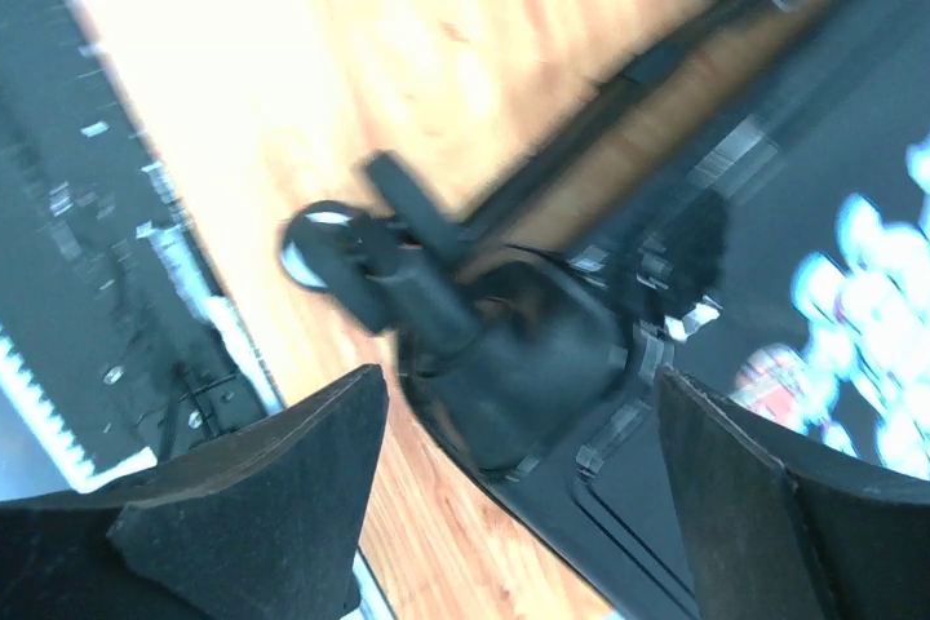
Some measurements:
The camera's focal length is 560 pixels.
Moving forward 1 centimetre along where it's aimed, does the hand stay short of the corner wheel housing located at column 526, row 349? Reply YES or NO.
YES
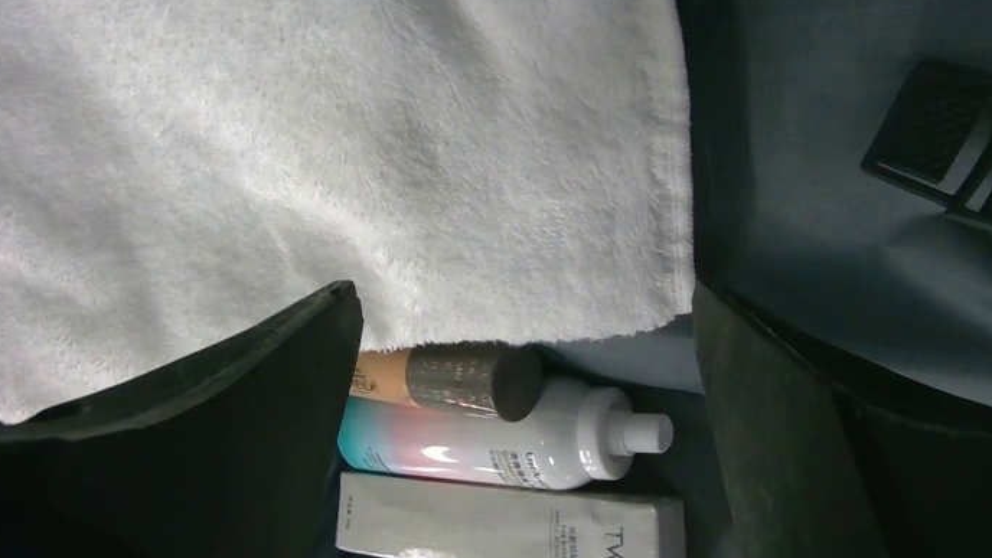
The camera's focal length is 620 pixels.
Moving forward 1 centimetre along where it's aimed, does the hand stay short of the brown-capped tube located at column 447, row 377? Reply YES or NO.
YES
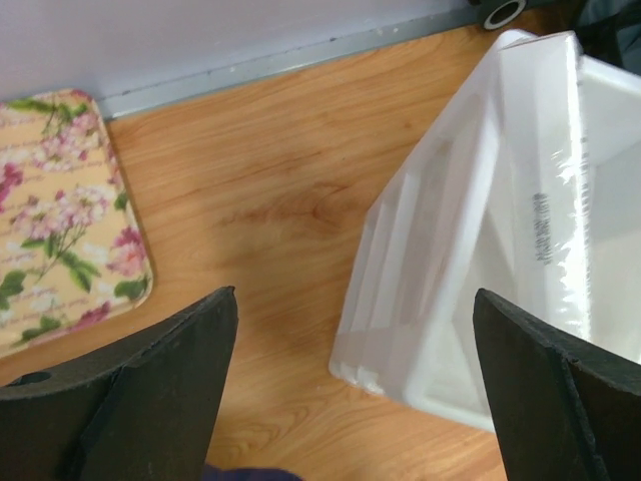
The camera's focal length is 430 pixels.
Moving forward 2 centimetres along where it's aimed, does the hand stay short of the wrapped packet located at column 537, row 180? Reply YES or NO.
YES
